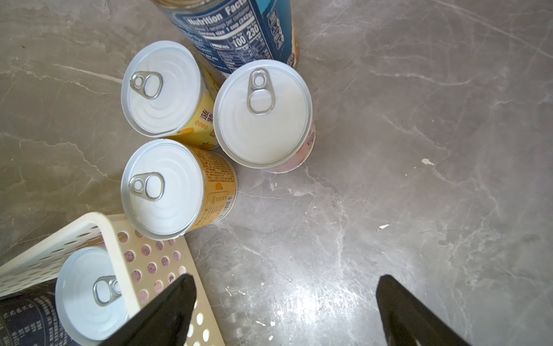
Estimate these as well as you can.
Give the depth of the surface at [336, 237] relative to the camera. [centimeters] Round it. Leave out the unit.
=> 19
Work out how far the surface at [258, 102] is from the camera's viewpoint. [centimeters] Round it. Leave out the unit.
=> 15
depth from camera for the surface at [295, 112]
[centimeters] Round it. Leave out the unit.
=> 14
